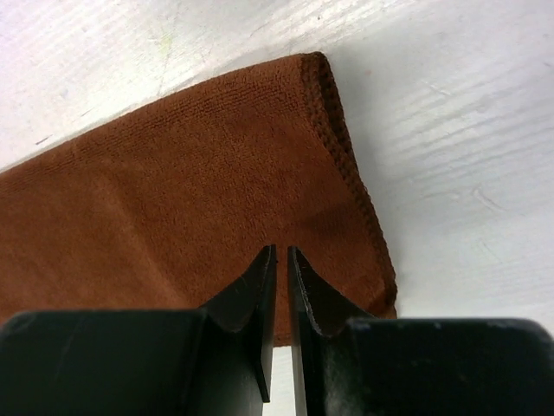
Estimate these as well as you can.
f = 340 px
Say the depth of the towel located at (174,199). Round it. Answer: About 17 cm.
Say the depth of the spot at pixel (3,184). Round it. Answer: About 19 cm.
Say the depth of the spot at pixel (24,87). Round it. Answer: About 17 cm.
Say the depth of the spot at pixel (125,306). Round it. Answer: About 21 cm.
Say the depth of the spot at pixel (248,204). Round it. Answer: About 16 cm.
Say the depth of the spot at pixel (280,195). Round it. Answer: About 16 cm.
